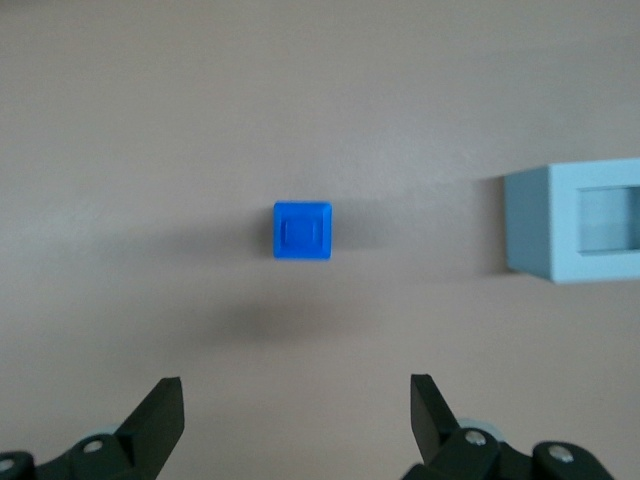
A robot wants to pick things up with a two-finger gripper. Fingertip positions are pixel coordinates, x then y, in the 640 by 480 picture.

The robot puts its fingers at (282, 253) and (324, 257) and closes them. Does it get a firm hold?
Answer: No

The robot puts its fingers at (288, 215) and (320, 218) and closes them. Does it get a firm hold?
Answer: No

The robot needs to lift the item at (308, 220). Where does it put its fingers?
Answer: [[264, 230], [343, 230]]

